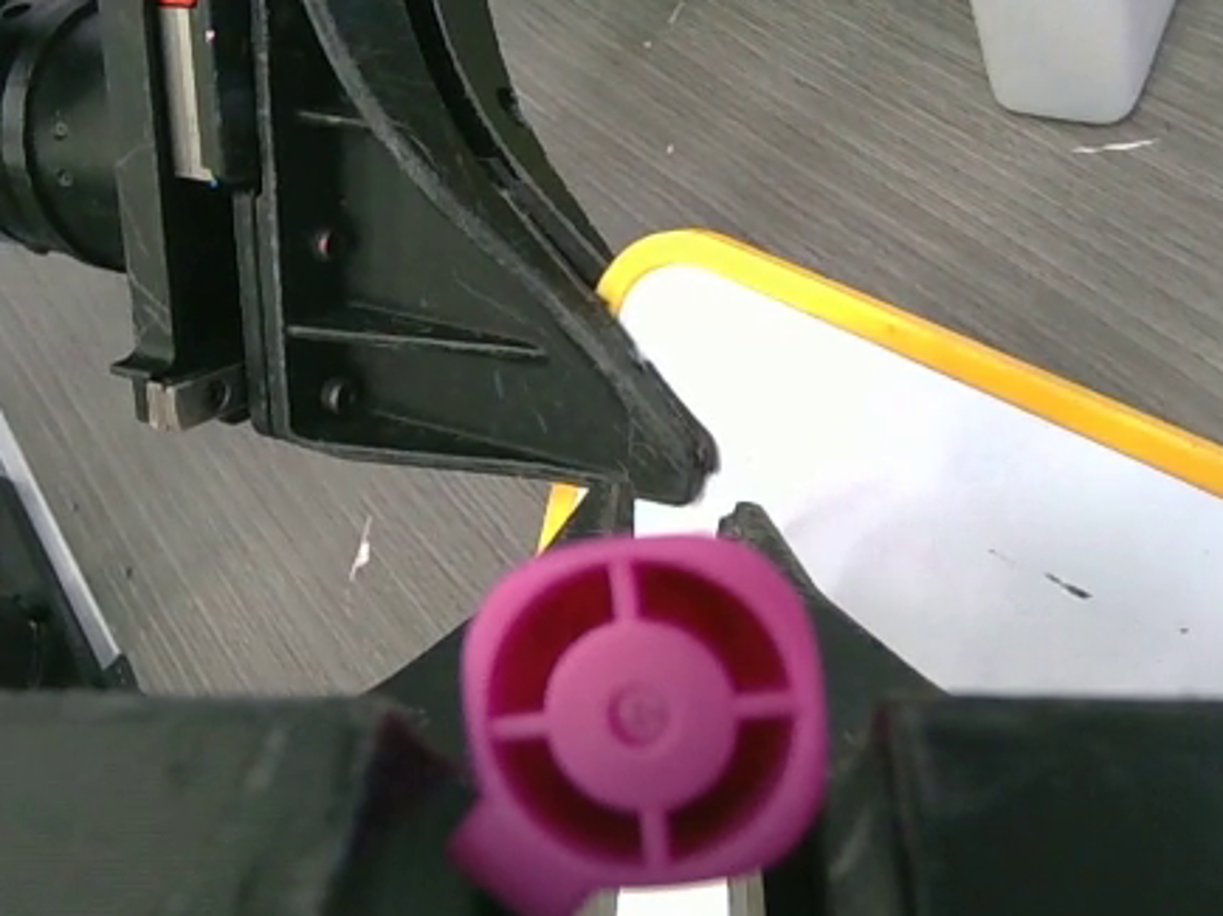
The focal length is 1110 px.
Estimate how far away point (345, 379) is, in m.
0.209
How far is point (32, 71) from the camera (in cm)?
20.7
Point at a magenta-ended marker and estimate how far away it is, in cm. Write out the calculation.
Location: (643, 672)
Endpoints: (639, 539), (639, 886)
Span in the image = 886 - 539 = 347 px
Physical span ≈ 1.6 cm
Distance from the camera = focal length * physical span / span in the image = 1110 * 1.6 / 347 = 5.1 cm
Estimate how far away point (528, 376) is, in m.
0.199
